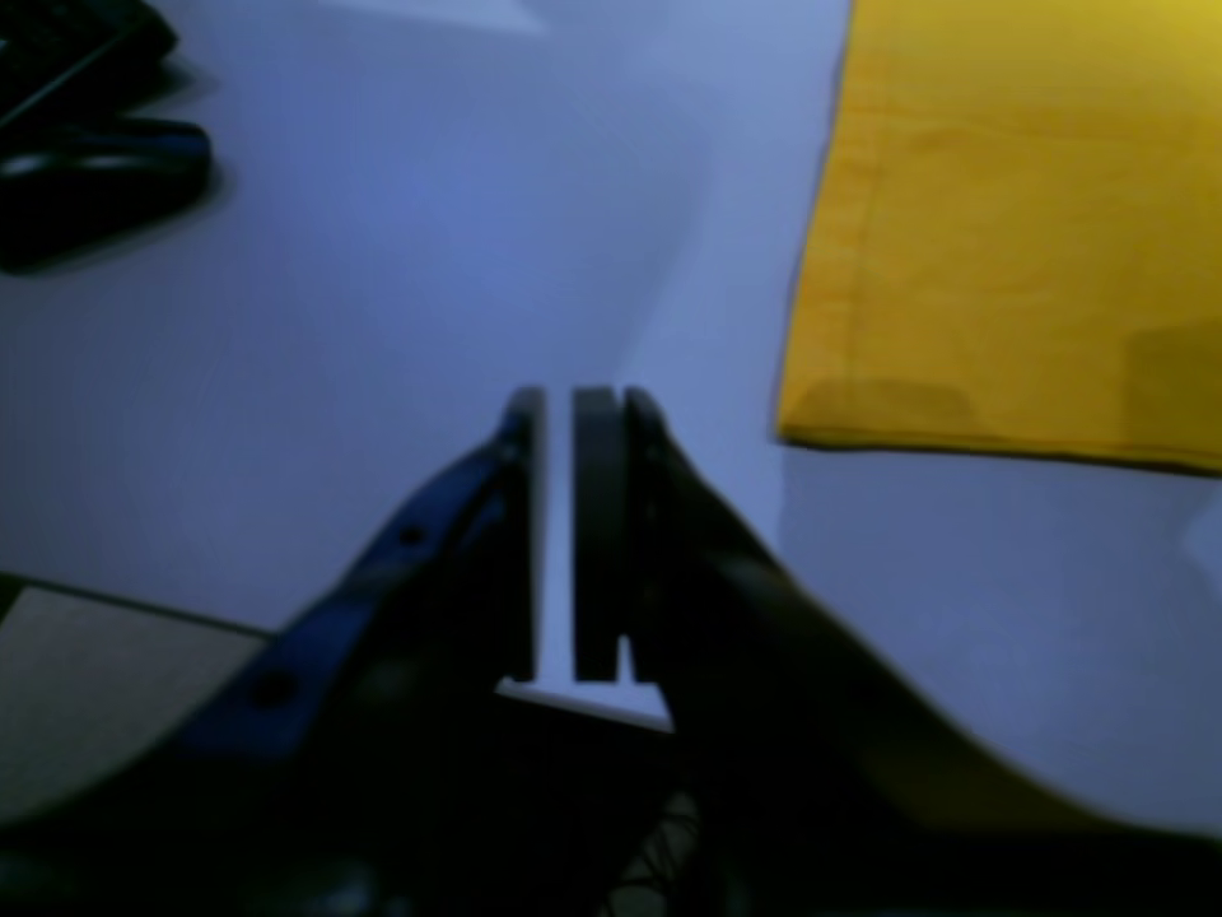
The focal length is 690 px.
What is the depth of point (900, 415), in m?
0.205
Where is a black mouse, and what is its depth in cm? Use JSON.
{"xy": [84, 180], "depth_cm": 30.9}
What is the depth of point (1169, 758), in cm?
14.6
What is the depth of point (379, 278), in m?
0.280
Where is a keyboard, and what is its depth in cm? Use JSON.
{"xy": [10, 59], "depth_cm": 39.2}
